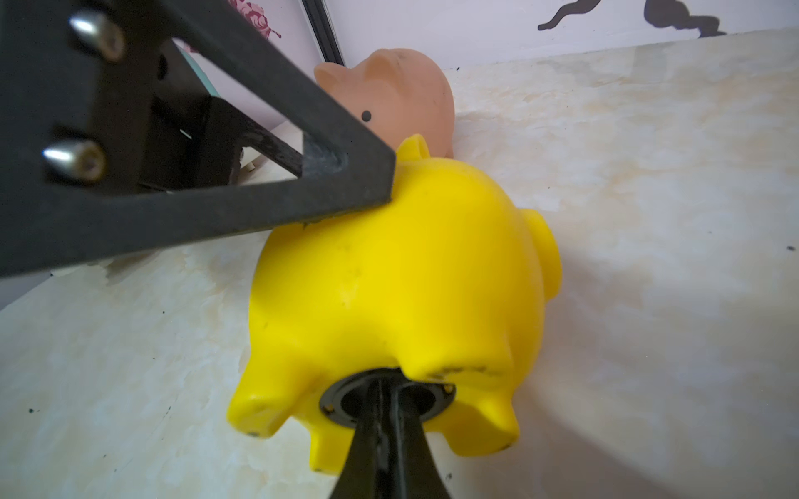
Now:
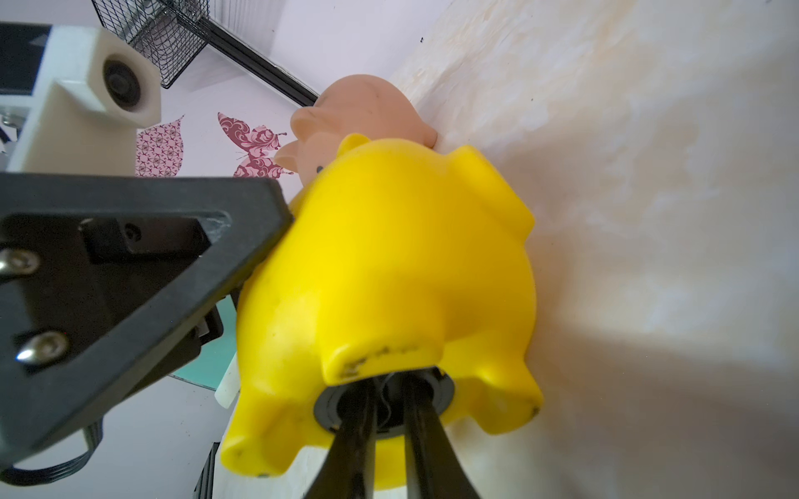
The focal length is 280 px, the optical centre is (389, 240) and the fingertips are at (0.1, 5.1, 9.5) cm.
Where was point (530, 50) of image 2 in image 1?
[557, 151]
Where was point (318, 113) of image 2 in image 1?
[401, 68]
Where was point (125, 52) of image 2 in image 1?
out of view
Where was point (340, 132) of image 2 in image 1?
[407, 99]
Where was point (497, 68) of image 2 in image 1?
[525, 145]
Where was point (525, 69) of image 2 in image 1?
[549, 162]
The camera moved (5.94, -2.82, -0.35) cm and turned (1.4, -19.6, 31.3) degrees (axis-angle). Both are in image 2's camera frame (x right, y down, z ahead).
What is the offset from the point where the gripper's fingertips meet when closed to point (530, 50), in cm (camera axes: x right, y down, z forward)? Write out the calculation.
Same point in image 1: (557, 151)
Lens distortion: small
Corrected for the turn = (557, 151) rotated by (-1.4, 19.6, -31.3) degrees = (617, 11)
Parallax in x = 617 - 530 = 87 px
Pixels from centre = 617 - 389 = 228 px
Depth = (focal length × move right - pixels from centre × move ahead) / parallax = (280 × 5.94 - 228 × (-0.35)) / 87 = (1663.2 - (-79.8)) / 87 = 1743 / 87 = 20.0 cm
Right of the camera ≈ 10.1 cm
Down from the camera ≈ -12.7 cm
From the fingertips = (right, down, depth) - fingertips = (10.1, -12.7, 20.0) - (0.1, 5.1, 9.5) = (10.0, -17.8, 10.5) cm
Between the fingers? no
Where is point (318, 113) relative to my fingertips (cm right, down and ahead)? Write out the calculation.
Same point in image 1: (401, 68)
Lens distortion: small, but non-square pixels can throw off triangulation
Depth ≈ 20.0 cm
Right of the camera ≈ -5.1 cm
Down from the camera ≈ -8.4 cm
From the fingertips = (right, down, depth) - fingertips = (-5.1, -8.4, 20.0) - (0.1, 5.1, 9.5) = (-5.2, -13.5, 10.5) cm
Between the fingers? no
